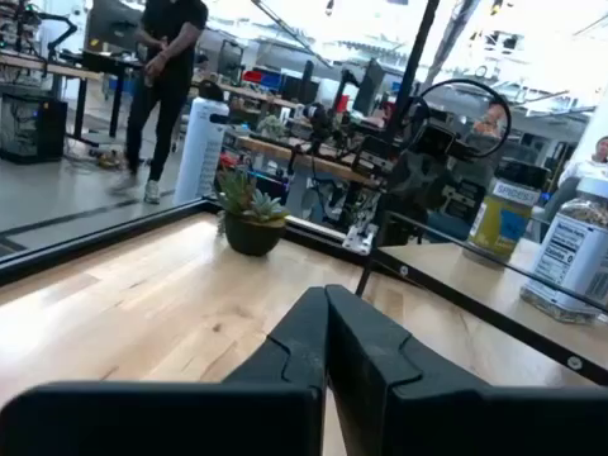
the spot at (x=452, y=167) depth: 0.577 meters
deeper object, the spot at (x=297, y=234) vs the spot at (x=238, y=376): The spot at (x=297, y=234)
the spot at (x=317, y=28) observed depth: 4.181 meters
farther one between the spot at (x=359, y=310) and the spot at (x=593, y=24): The spot at (x=593, y=24)
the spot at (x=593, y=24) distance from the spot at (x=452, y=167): 4.356 meters
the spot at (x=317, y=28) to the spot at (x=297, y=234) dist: 3.979 meters
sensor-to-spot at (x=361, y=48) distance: 4.156 meters
